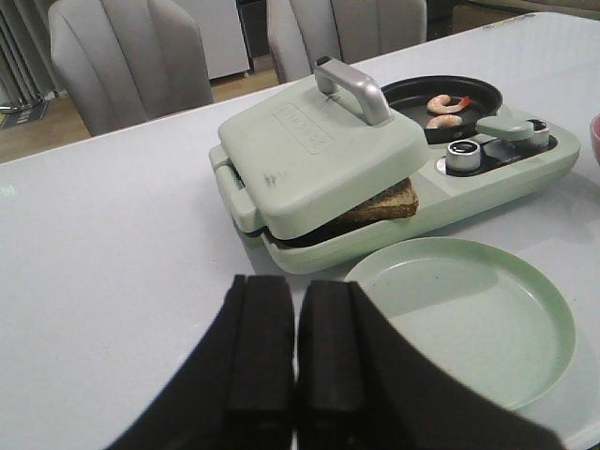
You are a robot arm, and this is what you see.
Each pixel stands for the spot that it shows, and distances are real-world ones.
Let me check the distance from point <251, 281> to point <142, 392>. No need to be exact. about 33 cm
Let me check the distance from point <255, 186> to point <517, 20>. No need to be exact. about 90 cm
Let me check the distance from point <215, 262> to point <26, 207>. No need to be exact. about 35 cm
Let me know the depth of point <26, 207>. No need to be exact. about 68 cm
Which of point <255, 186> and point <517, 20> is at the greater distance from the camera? point <517, 20>
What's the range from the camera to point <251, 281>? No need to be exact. about 11 cm
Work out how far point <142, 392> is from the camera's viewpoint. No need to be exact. about 38 cm
